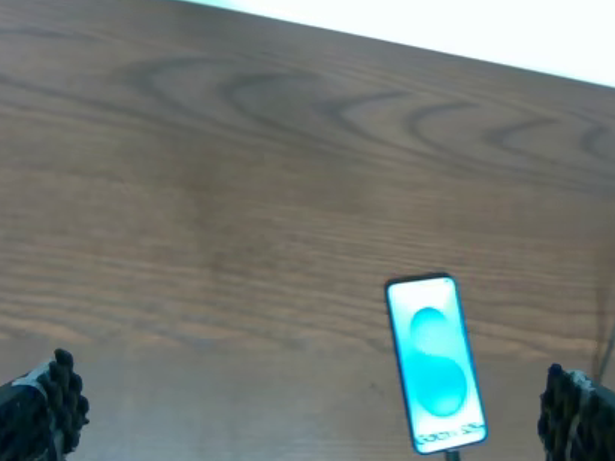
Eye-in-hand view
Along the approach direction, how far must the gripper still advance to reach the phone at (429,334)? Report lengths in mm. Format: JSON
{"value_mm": 303}
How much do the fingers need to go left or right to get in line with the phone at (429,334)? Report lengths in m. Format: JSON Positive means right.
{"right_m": 0.109}
